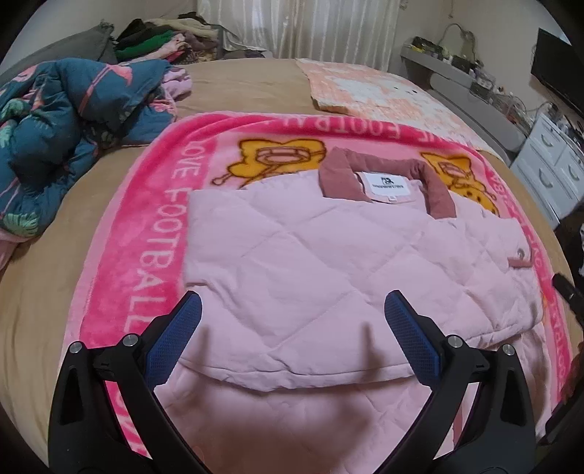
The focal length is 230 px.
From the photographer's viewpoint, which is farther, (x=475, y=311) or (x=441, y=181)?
(x=441, y=181)

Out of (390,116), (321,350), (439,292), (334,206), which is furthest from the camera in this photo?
(390,116)

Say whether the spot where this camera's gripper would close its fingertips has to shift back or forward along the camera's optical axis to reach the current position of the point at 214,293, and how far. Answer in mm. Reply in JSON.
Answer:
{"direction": "forward", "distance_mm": 35}

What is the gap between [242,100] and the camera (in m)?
0.590

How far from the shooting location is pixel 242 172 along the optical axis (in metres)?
0.358

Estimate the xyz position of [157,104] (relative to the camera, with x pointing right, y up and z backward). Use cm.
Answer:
(-38.2, 36.2, -47.9)

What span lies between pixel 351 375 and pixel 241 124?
0.466 meters

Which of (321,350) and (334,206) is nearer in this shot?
(321,350)

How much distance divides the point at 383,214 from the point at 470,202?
25.6cm

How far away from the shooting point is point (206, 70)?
891 millimetres

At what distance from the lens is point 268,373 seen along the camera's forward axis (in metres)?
0.132

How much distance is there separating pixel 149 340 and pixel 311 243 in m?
0.145

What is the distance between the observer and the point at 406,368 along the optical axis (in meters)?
0.127

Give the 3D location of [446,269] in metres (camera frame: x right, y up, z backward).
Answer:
(0.148, -0.036, -0.176)

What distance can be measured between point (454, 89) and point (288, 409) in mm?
2191

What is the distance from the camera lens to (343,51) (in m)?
1.790

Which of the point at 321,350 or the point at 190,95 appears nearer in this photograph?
the point at 321,350

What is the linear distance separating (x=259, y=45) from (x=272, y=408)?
2592 mm

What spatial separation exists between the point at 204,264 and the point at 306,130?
0.348 meters

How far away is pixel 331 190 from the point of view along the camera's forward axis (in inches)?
11.02

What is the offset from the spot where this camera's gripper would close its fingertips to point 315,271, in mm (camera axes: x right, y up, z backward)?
(19, 4, -43)

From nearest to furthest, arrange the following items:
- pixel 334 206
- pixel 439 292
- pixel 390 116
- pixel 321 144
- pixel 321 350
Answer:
pixel 321 350, pixel 439 292, pixel 334 206, pixel 321 144, pixel 390 116

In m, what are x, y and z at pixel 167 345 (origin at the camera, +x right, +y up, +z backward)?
(-0.050, -0.046, -0.072)

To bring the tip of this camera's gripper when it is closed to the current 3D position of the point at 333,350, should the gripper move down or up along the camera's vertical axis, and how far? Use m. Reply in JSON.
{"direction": "down", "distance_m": 0.046}

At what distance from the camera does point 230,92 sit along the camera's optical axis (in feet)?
2.096

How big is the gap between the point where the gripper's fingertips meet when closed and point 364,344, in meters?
0.069

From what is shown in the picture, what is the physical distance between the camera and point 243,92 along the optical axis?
641 mm
